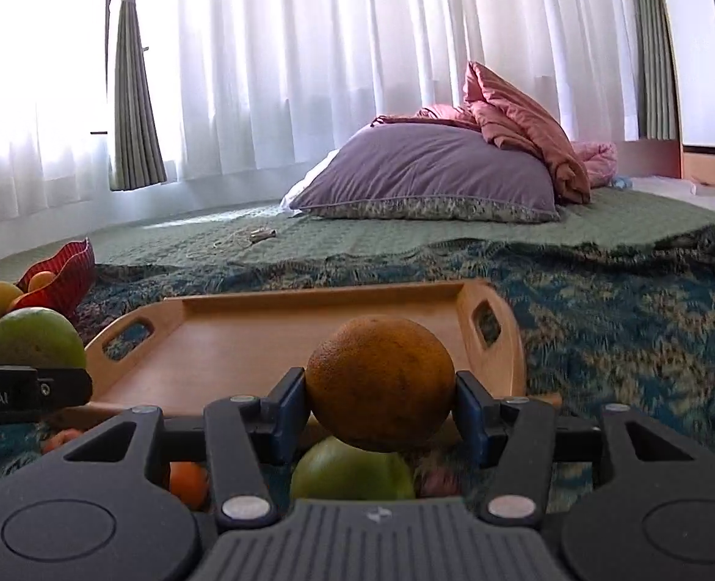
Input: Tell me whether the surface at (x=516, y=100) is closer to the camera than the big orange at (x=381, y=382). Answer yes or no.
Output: No.
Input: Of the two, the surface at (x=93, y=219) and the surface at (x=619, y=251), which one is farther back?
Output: The surface at (x=93, y=219).
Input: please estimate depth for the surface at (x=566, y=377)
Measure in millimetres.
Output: 295 mm.
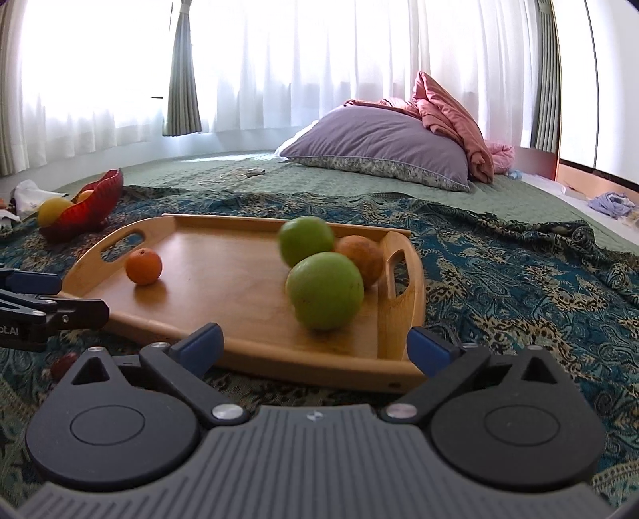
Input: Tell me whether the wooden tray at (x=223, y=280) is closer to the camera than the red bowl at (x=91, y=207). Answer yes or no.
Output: Yes.
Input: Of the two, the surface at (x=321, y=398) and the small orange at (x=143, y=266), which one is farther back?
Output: The small orange at (x=143, y=266).
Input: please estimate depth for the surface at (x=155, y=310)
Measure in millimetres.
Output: 239 mm.
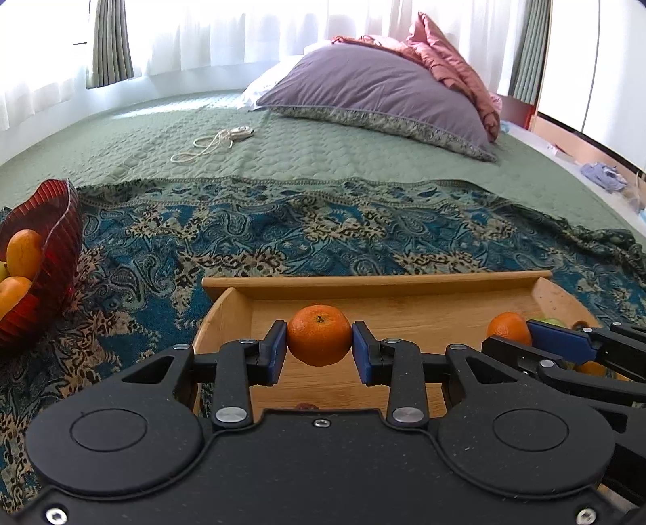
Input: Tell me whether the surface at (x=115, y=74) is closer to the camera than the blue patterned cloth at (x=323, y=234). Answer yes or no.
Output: No.
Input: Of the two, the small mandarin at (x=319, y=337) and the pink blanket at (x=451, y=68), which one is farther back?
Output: The pink blanket.
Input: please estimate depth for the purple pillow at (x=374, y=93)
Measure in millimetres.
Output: 712 mm.
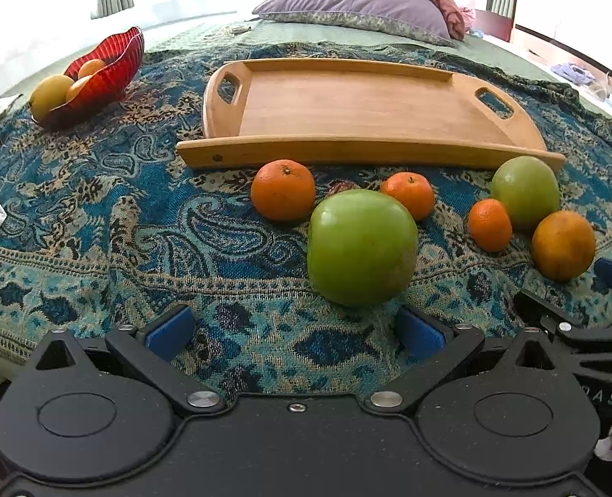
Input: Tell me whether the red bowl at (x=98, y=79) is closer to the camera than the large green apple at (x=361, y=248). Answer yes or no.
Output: No.
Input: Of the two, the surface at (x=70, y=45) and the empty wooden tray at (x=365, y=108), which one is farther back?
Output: The surface at (x=70, y=45).
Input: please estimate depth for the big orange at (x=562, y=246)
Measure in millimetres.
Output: 144 mm.
